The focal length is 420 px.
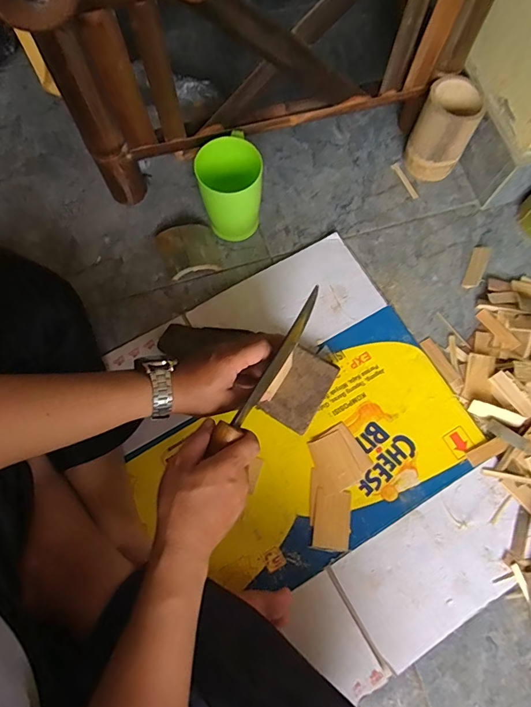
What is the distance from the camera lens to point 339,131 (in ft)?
2.442

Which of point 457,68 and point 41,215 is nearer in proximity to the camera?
point 457,68

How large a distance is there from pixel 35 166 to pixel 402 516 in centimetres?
79.7

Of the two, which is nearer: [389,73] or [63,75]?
[63,75]

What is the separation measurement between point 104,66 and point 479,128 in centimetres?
54.7

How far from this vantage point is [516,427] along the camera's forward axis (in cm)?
58.5

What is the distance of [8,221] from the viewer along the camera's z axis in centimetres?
68.2

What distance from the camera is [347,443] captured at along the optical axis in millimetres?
584

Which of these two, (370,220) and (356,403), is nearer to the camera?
(356,403)

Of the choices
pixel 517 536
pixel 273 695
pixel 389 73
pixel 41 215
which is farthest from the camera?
pixel 41 215

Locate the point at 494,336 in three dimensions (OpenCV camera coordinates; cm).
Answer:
(34.4, -2.6, 63.6)

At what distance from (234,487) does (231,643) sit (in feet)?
0.483

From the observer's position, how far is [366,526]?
0.557 metres

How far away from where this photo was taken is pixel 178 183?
2.311ft

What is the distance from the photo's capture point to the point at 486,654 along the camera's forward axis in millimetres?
525

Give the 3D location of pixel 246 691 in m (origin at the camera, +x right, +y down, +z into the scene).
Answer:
(-0.017, 0.299, 0.375)

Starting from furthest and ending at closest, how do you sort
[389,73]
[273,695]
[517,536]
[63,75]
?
1. [389,73]
2. [517,536]
3. [63,75]
4. [273,695]

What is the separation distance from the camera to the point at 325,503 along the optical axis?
22.12 inches

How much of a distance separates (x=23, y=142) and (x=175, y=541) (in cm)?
71.8

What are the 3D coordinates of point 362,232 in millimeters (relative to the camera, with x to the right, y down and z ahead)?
(158, -196, 687)

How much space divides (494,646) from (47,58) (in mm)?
863

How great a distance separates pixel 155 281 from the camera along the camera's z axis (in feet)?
2.137

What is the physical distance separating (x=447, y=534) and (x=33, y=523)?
501 millimetres
